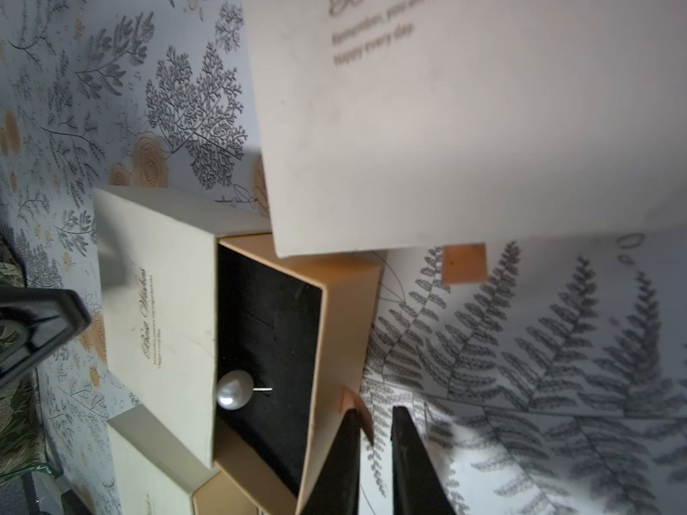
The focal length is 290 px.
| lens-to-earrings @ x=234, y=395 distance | 11.8 centimeters. |
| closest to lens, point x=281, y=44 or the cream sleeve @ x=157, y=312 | Point x=281, y=44. |
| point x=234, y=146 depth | 13.8 centimeters. |
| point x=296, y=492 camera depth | 11.2 centimeters. |
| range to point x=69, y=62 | 22.8 centimeters. |
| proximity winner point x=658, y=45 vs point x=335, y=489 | Point x=658, y=45. |
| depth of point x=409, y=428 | 8.1 centimeters. |
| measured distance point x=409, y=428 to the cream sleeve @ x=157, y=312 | 11.0 centimeters. |
